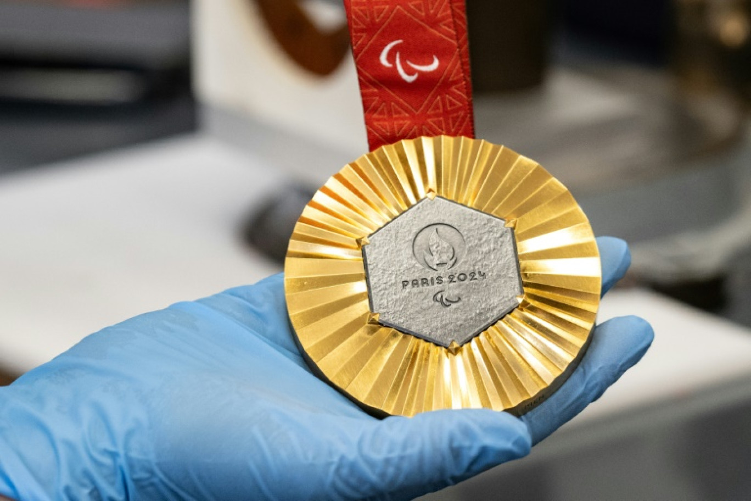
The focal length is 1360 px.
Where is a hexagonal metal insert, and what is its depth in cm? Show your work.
Pixel: (442, 272)
Edge pixels: (365, 272), (519, 272)
Size in pixels = 519 - 365 = 154 px
Actual size: about 4.2 cm
Depth = focal length * actual size / size in pixels = 1360 * 4.2 / 154 = 37.1 cm
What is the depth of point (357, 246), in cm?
37.8
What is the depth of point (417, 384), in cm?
36.5
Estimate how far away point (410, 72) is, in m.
0.396
